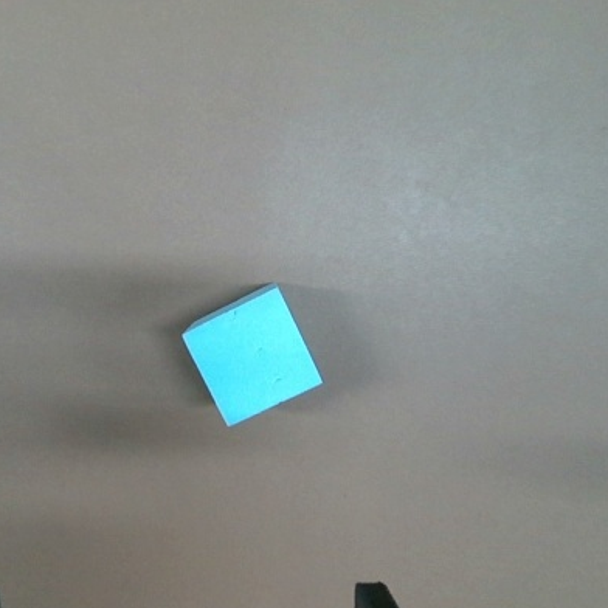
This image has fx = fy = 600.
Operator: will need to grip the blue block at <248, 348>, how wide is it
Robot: The estimated width of the blue block at <248, 348> is 2.3 inches.
